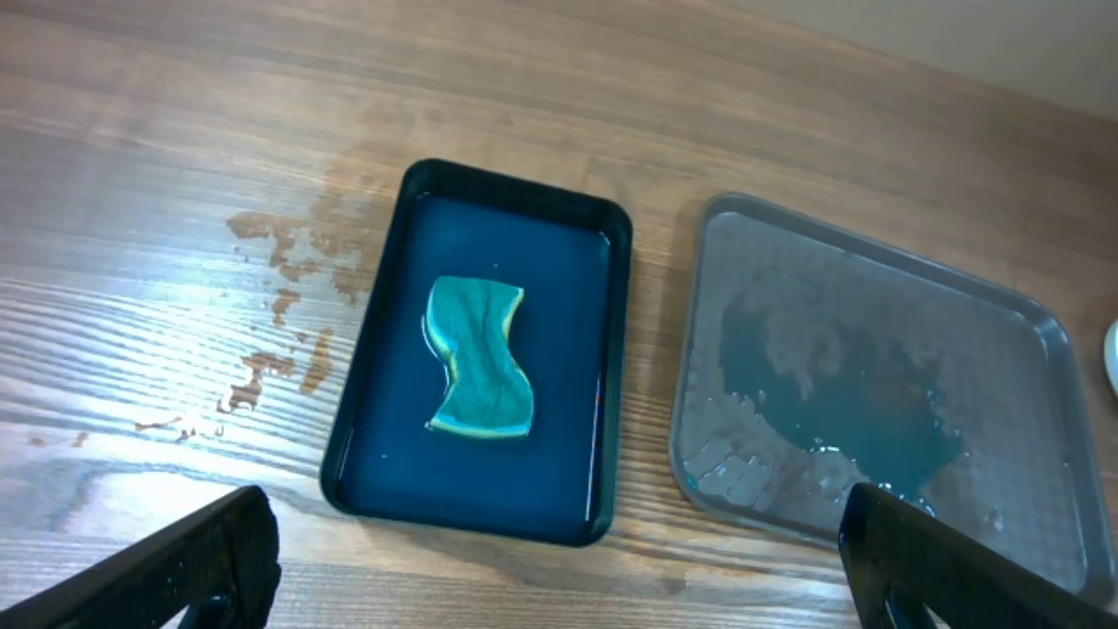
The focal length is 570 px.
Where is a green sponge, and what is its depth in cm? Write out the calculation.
Pixel: (486, 409)
Edges: (477, 279), (480, 436)
Span in pixels = √((480 − 477)² + (436 − 279)²) = 157 px
Physical span ≈ 11.3 cm
Distance from the camera = focal length × physical span / span in pixels = 570 × 11.3 / 157 = 41.0 cm
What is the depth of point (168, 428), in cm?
36.3
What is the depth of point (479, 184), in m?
0.454
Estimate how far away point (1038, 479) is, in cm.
50.1
